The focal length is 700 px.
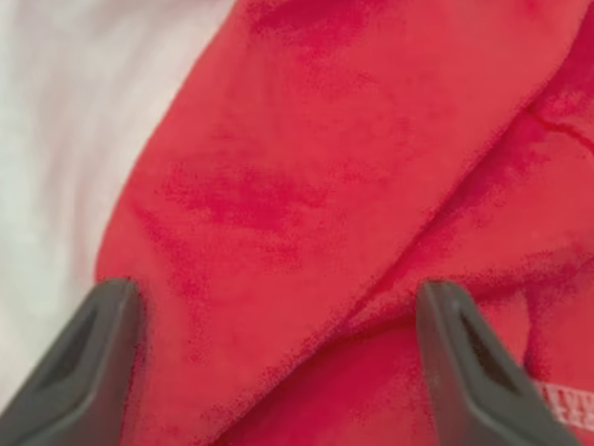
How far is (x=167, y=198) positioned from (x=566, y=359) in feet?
0.243

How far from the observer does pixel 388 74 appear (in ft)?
0.420

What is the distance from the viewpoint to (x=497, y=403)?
0.081 m

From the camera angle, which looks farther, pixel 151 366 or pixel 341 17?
pixel 341 17

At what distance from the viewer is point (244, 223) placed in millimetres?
111

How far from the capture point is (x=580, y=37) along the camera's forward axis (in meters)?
0.153

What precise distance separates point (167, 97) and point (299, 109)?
0.075 ft

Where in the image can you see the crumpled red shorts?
[344,131]

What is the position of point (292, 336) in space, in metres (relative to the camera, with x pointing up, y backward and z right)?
(-0.017, -0.103, 0.000)

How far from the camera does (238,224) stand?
0.111m

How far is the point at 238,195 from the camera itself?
0.371 ft

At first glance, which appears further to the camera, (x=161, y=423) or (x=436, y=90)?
(x=436, y=90)

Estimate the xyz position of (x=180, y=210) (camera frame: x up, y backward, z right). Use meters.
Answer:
(0.002, -0.111, -0.018)

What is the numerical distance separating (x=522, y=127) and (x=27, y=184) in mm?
90

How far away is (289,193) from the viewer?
0.114m

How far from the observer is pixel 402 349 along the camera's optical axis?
0.112 meters
